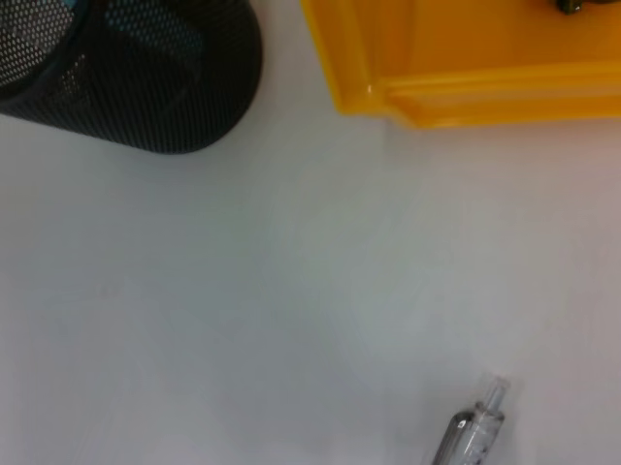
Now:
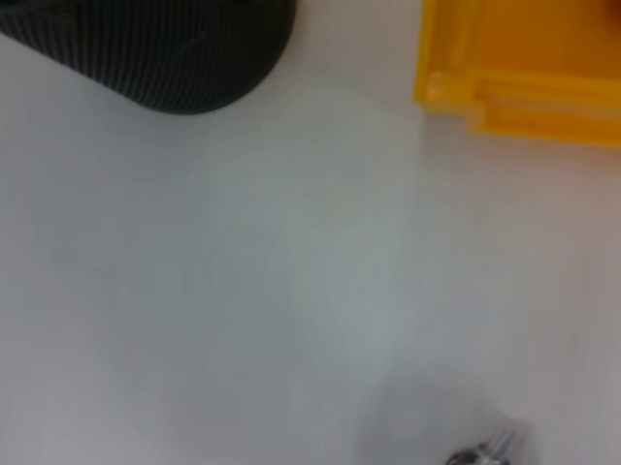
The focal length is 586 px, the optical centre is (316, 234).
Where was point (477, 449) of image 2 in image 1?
[474, 408]
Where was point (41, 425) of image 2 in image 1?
[107, 432]
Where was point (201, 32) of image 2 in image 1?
[171, 87]
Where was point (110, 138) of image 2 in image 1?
[129, 183]
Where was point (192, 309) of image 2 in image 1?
[214, 317]
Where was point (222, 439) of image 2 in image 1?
[254, 426]
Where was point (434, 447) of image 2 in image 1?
[436, 410]
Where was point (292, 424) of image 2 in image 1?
[311, 406]
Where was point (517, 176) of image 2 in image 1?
[473, 159]
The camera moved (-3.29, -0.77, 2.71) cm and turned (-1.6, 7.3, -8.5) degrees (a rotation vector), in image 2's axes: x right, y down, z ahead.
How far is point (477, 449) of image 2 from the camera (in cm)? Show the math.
Same point in image 1: (474, 408)
Lens distortion: small
Without the rotation = (474, 408) rotated by (1.6, -7.3, 8.5) degrees = (370, 402)
Disparity in x = 370 - 477 = -107 px
Pixels from centre = 370 - 316 = 54 px
Depth = (focal length · move right - pixels from centre · move ahead) / disparity = (586 · (-3.29) - 54 · 2.71) / (-107) = (-1927.94 - 146.34) / (-107) = -2074.28 / (-107) = 19.4 cm
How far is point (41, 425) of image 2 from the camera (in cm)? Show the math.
Same point in image 1: (107, 432)
Lens distortion: small
Without the rotation = (107, 432) rotated by (1.6, -7.3, 8.5) degrees = (-7, 385)
Disparity in x = -7 - 41 = -48 px
Pixels from centre = -7 - 316 = -323 px
Depth = (focal length · move right - pixels from centre · move ahead) / disparity = (586 · (-3.29) - (-323) · 2.71) / (-48) = (-1927.94 - (-875.33)) / (-48) = -1052.61 / (-48) = 21.9 cm
